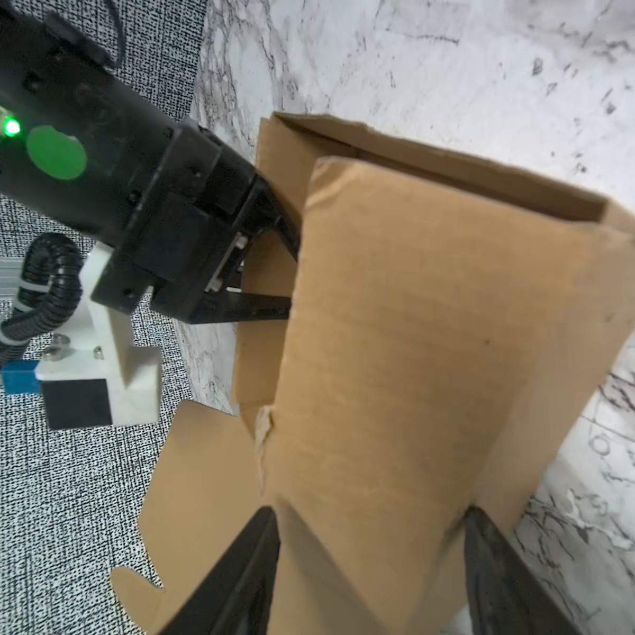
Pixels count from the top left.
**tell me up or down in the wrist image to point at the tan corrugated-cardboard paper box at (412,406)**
Up.

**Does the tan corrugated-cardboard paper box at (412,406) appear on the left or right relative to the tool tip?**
Right.

